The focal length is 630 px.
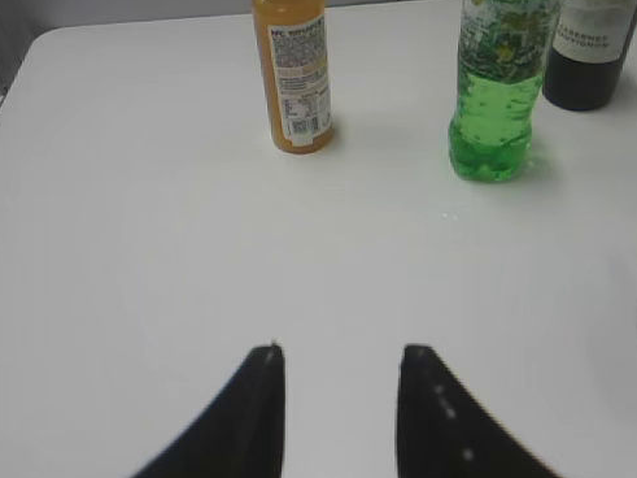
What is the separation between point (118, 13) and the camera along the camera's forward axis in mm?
671

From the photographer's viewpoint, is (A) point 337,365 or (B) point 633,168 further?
(B) point 633,168

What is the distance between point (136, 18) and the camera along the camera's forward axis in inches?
26.62

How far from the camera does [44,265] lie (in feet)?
1.492

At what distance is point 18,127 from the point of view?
0.560 m

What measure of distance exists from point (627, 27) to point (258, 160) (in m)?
0.305

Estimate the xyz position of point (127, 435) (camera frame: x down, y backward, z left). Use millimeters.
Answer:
(112, -369, 108)

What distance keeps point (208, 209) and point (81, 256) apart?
9.6 centimetres

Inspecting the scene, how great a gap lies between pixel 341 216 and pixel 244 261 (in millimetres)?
82

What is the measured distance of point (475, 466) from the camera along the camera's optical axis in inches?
3.09

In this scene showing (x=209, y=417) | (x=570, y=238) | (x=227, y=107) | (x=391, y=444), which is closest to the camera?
(x=209, y=417)

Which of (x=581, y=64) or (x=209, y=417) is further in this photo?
(x=581, y=64)

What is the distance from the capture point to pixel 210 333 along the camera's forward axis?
0.413m

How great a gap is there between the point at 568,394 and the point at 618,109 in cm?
29.2

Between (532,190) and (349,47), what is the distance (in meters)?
0.249

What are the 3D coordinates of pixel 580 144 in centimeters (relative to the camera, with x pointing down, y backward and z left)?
(-7.7, -52.0, -21.5)

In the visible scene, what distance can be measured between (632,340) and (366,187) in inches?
8.41

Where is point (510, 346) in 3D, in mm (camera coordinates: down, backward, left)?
(67, -397, -119)

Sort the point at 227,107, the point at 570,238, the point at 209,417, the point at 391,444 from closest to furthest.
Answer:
the point at 209,417, the point at 391,444, the point at 570,238, the point at 227,107

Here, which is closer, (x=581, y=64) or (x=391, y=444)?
(x=391, y=444)

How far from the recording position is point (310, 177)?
0.508 m

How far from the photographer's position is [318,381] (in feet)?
1.271

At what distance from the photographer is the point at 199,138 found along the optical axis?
54.5 cm
